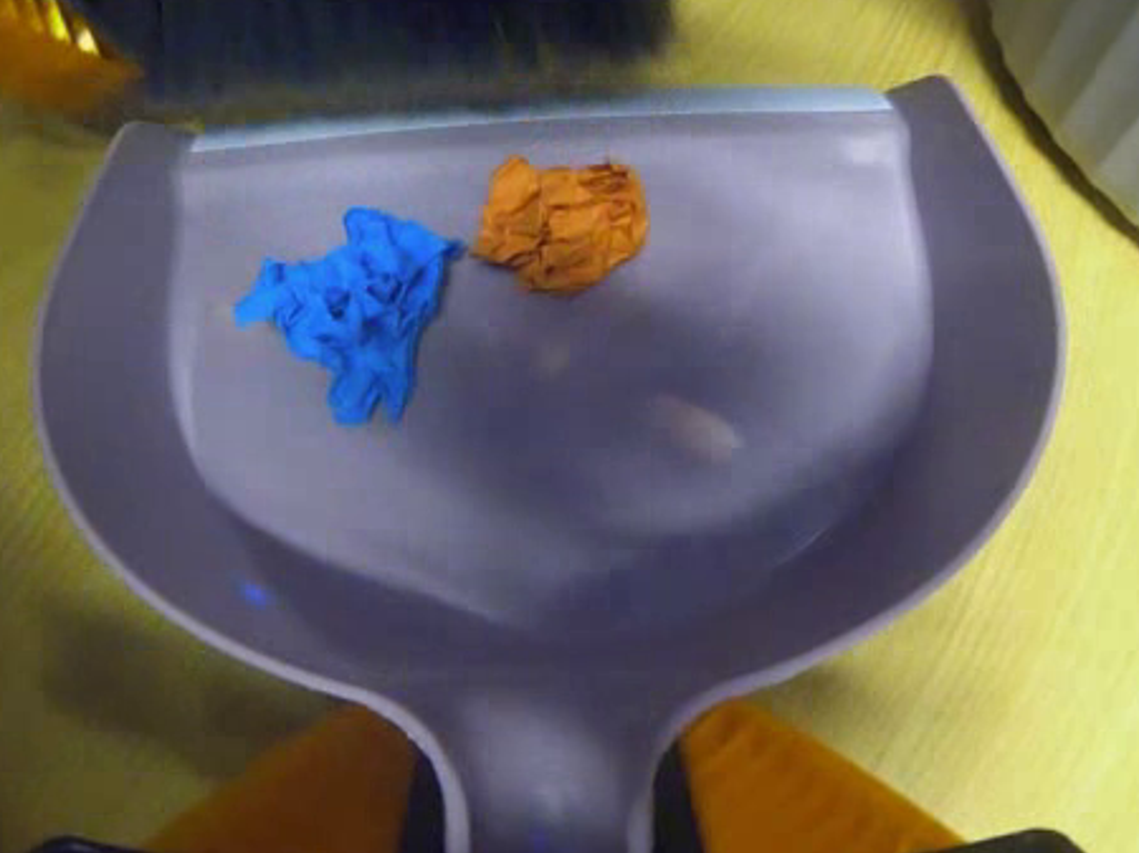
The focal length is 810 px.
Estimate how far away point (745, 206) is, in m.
0.175
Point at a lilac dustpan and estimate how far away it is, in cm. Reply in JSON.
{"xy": [583, 510], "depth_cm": 15.2}
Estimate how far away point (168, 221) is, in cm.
18.3
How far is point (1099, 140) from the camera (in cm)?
15.4
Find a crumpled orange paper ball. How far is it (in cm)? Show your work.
Location: (560, 221)
Edges: (480, 224), (649, 229)
Span in the image = √((649 − 480)² + (229 − 224)²) = 169 px
Physical span ≈ 3.7 cm
Depth = focal length × physical span / span in the image = 810 × 3.7 / 169 = 17.7 cm
